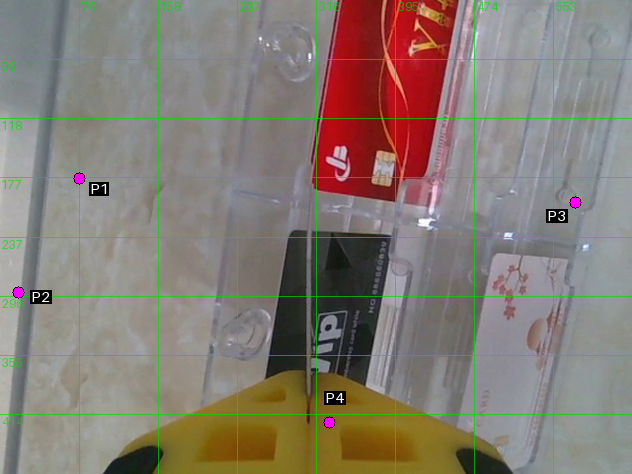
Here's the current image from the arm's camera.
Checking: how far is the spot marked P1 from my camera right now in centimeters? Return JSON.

{"estimate_cm": 33.8}

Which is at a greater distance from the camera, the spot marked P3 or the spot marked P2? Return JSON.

{"estimate": "spot marked P2"}

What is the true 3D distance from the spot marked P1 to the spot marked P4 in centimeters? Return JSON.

{"estimate_cm": 32.5}

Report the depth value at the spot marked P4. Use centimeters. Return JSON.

{"estimate_cm": 7.2}

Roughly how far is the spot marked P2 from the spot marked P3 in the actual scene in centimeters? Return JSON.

{"estimate_cm": 40.6}

